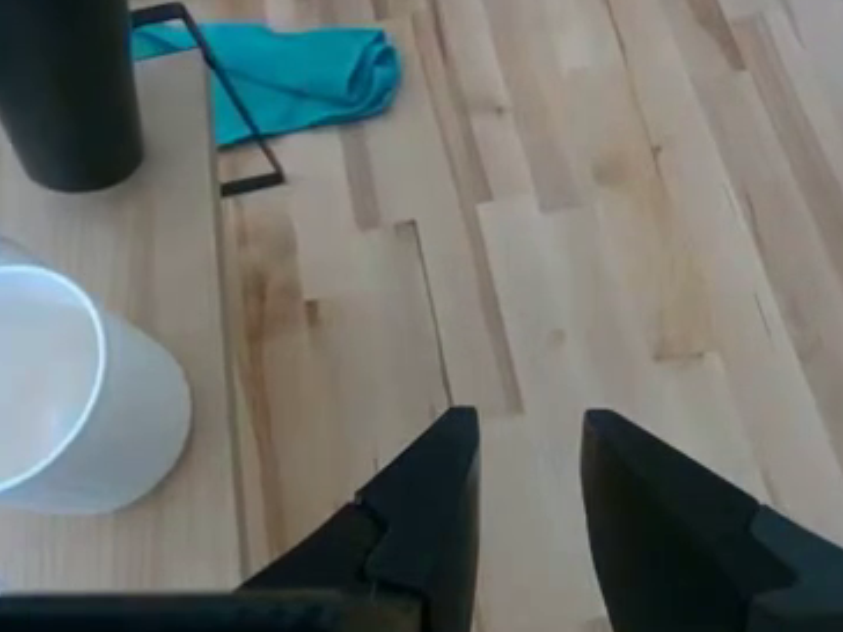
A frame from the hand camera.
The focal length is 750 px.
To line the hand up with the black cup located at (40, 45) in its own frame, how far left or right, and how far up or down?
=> The sideways and vertical offset from the gripper's axis to the black cup located at (40, 45) is 180 mm left and 53 mm up.
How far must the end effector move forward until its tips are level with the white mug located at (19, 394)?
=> Around 181 mm forward.
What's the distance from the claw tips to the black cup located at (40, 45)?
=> Around 289 mm to the black cup located at (40, 45).
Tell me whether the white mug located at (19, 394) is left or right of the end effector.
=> Left, as far as I can tell.
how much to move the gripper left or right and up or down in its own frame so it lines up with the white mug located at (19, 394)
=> The alignment correction needed for the white mug located at (19, 394) in the gripper frame is 194 mm left and 83 mm down.
